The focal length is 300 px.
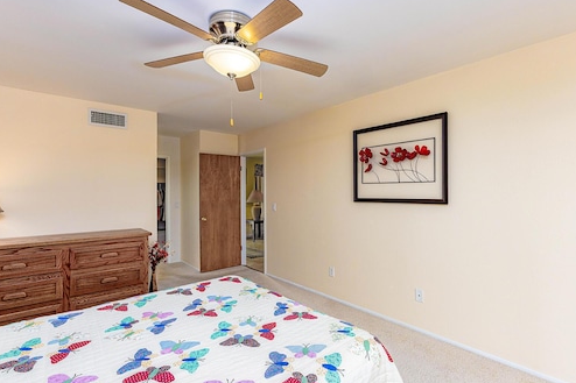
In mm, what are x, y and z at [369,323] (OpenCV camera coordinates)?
(825, 1328, 3074)

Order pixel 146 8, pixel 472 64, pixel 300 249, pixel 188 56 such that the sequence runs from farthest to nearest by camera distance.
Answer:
pixel 300 249 → pixel 472 64 → pixel 188 56 → pixel 146 8

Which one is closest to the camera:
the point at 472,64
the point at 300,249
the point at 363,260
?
the point at 472,64

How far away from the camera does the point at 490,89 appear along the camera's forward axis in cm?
237

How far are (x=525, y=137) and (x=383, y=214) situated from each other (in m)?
1.38

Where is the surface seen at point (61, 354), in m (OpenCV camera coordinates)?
(-0.99, 0.71, 1.37)

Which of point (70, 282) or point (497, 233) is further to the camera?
point (70, 282)

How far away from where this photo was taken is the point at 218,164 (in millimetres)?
5214

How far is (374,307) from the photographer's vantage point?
3.27 m

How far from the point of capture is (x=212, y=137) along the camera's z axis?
513 cm

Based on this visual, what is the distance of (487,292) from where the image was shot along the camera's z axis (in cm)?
242

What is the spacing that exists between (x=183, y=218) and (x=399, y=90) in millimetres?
4224

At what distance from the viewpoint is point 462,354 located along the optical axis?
97.3 inches

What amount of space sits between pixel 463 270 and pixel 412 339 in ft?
2.55

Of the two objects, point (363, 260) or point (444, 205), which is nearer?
point (444, 205)

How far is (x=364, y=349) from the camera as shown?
1398mm

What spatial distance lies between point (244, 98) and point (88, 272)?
2.34 meters

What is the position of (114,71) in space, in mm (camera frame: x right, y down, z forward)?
(-1470, -1026, 2627)

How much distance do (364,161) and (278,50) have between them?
1.55 m

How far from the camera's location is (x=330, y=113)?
373 centimetres

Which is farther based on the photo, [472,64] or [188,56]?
[472,64]

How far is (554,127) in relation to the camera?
81.8 inches

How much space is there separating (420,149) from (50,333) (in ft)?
9.61
